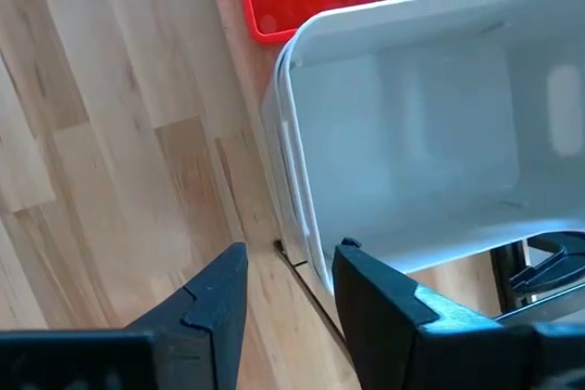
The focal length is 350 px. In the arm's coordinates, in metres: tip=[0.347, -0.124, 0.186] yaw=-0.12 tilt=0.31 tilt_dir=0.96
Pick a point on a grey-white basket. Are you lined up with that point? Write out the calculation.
Grey-white basket: pixel (415, 141)
Spot straight below the gripper: (235, 198)
Gap right in the picture ~ 0.140 m
Gap up in the picture ~ 0.049 m
Picture right, in the arm's axes = (cos(yaw), sin(yaw)) = (cos(-0.12), sin(-0.12)) = (0.993, -0.120)
Picture up, in the arm's axes = (-sin(yaw), cos(yaw)) = (0.120, 0.993)
Move = gap right * picture right + gap up * picture up = 0.140 * (0.993, -0.120) + 0.049 * (0.120, 0.993) = (0.145, 0.032) m
Goal = tip + move = (0.347, -0.124) + (0.145, 0.032) = (0.492, -0.092) m
Length of the move = sqrt(0.145**2 + 0.032**2) = 0.148 m
Lined up (within 0.02 m)? 0.148 >= 0.02, so no
